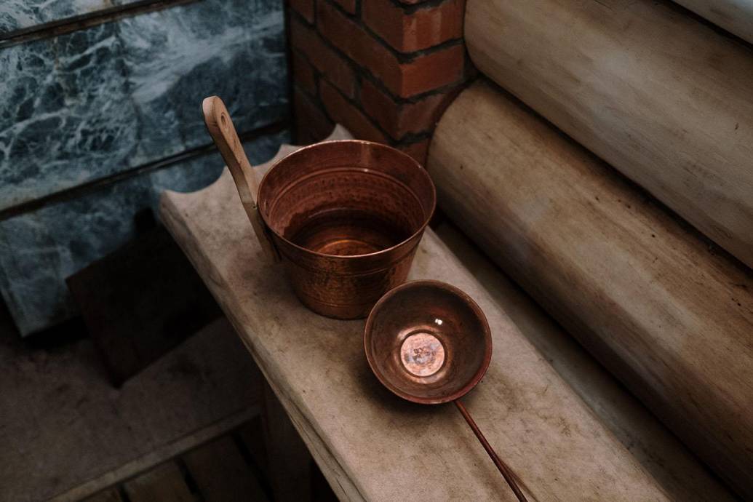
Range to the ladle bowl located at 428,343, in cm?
140 centimetres

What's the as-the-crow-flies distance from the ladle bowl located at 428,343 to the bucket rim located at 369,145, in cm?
27 centimetres

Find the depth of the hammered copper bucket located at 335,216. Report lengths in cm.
150 centimetres

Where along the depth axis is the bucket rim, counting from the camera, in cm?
145 centimetres

